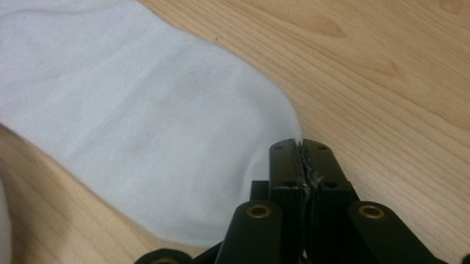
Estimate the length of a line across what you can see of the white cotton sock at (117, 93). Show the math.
Actual size ≈ 8.2 cm
Edge pixels: (66, 168), (166, 24)
Size in pixels = √((166 − 66)² + (168 − 24)²) = 175 px
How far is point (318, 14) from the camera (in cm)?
15.7
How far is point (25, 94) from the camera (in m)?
0.133
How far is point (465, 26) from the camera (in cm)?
16.3
